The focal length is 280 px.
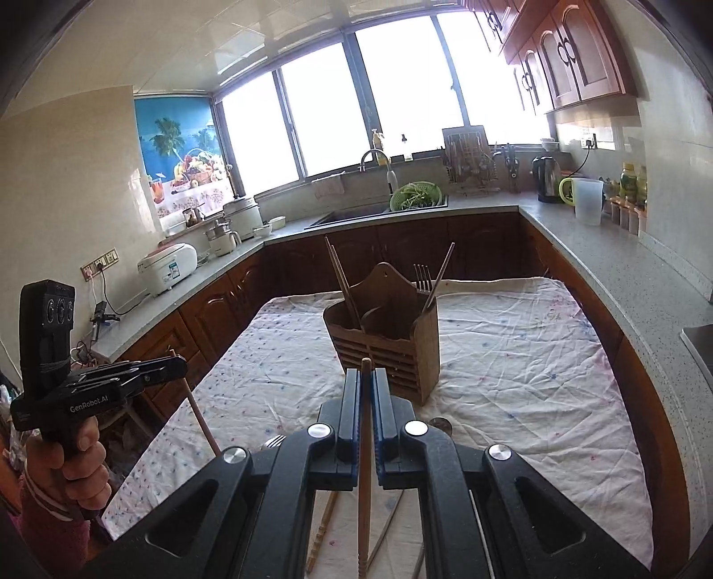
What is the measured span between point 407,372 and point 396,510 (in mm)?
181

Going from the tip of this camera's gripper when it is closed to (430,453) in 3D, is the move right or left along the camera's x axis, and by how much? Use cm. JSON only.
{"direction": "right", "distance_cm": 1.7}

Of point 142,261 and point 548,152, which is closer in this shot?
point 142,261

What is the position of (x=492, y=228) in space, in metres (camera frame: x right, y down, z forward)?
(0.617, -0.367, 1.163)

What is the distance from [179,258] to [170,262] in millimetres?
62

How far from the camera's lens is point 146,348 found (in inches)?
33.63

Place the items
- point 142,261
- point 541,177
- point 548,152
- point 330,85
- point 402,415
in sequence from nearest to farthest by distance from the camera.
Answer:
point 402,415 < point 541,177 < point 142,261 < point 548,152 < point 330,85

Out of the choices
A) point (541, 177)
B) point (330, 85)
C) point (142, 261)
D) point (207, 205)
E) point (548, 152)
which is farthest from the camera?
point (207, 205)

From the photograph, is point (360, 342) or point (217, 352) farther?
point (217, 352)

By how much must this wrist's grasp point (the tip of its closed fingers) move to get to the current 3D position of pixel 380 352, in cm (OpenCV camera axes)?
(2.3, 2.7, 23.5)

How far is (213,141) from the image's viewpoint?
1.865 metres

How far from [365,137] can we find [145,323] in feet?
6.076

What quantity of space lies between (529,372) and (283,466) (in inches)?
16.24

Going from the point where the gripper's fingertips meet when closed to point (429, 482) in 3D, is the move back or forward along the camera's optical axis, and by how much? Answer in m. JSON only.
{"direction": "back", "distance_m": 0.075}

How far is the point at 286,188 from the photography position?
2.055 metres

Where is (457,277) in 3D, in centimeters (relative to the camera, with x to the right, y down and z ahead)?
(49.1, -14.4, 135.7)

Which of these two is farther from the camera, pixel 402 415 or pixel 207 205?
pixel 207 205

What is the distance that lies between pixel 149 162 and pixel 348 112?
1.528m

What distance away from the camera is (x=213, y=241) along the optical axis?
1.511 meters

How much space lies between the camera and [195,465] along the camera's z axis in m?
0.331

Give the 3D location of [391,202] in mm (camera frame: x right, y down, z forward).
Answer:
(172, -599, 1519)

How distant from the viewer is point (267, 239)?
157.4cm

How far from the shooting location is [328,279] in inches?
62.61

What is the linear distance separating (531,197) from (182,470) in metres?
1.712

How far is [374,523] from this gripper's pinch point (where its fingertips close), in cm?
22.9

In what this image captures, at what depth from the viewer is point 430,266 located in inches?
53.90

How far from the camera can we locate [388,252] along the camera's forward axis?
4.581 ft
